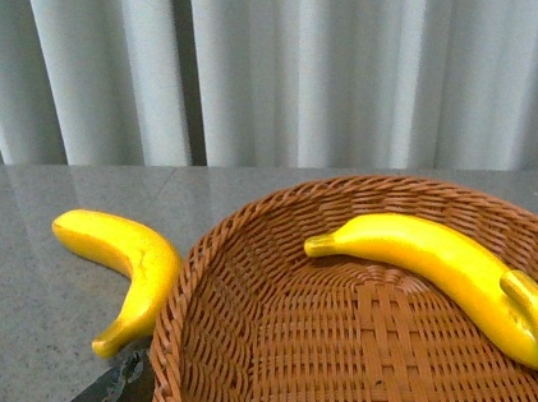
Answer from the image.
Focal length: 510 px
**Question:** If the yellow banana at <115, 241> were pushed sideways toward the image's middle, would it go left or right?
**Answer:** right

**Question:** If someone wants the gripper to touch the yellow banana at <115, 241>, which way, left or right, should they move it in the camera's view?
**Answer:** left

